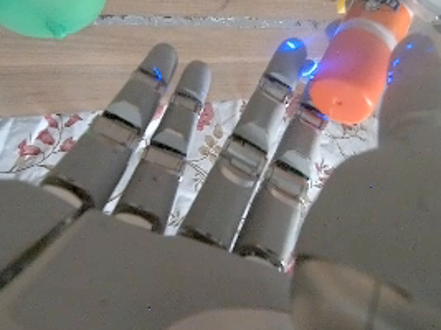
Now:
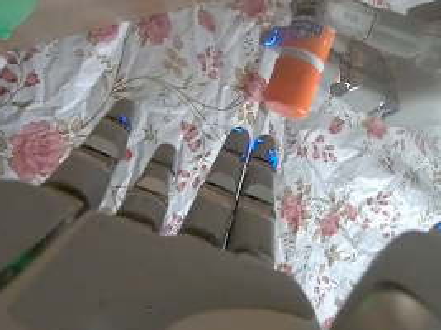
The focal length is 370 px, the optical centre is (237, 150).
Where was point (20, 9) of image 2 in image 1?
[83, 6]
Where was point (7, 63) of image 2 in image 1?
[48, 126]
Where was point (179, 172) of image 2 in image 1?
hidden
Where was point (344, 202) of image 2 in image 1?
out of view
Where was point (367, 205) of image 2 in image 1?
out of view
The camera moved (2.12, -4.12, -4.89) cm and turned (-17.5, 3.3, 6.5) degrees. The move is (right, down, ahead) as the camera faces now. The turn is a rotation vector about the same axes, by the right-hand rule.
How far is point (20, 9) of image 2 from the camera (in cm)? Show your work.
Same point in image 1: (83, 6)
Lens distortion: small, but non-square pixels can throw off triangulation
Depth ≈ 21.2 cm
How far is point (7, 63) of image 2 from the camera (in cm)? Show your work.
Same point in image 1: (48, 126)
Lens distortion: small, but non-square pixels can throw off triangulation
Depth ≈ 54.9 cm
